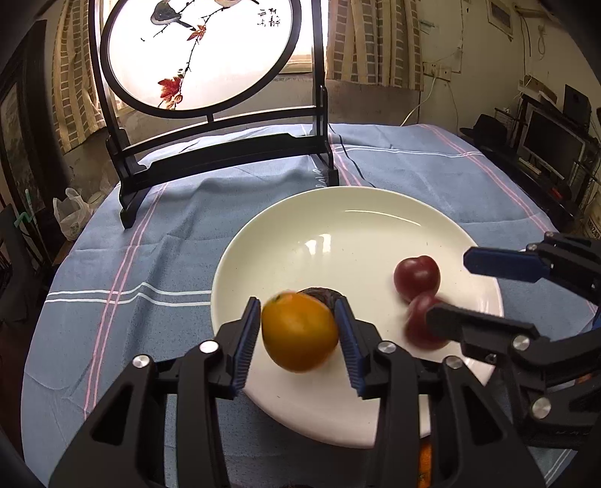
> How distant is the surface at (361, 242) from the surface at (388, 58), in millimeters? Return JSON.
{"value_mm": 863}
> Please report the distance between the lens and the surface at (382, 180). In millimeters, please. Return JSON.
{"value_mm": 339}
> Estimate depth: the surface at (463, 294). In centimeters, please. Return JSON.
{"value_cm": 17.5}
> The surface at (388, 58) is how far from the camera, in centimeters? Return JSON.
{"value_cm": 61.4}
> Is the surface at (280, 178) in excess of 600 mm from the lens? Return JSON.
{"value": false}
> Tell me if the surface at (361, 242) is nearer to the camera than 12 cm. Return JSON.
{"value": false}
